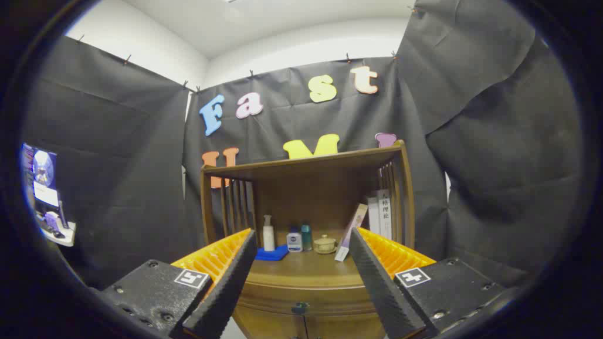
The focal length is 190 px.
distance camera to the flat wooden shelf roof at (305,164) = 48.5 cm
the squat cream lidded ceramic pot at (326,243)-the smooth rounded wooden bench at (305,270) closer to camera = the smooth rounded wooden bench
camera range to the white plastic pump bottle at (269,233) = 73.9 cm
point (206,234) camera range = 48.0 cm
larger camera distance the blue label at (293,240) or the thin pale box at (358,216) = the blue label
